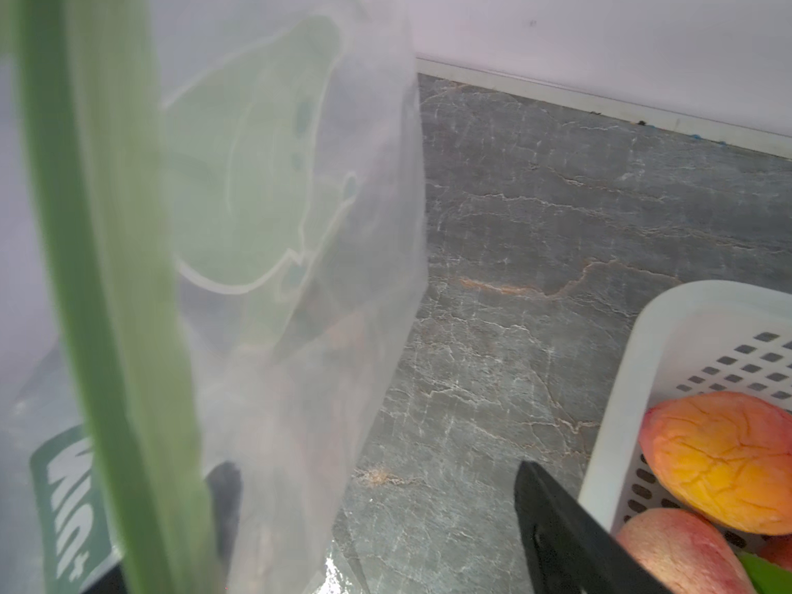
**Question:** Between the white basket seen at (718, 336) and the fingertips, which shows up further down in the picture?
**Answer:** the fingertips

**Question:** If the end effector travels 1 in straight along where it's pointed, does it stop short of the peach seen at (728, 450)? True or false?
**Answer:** true

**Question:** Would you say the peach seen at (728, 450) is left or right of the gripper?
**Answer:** right

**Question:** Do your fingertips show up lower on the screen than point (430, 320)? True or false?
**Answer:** true

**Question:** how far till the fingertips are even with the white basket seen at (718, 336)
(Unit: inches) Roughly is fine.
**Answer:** 4 in

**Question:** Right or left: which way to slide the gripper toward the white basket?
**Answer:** right

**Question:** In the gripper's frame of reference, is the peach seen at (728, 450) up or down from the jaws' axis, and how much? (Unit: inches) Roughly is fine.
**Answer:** down 2 in

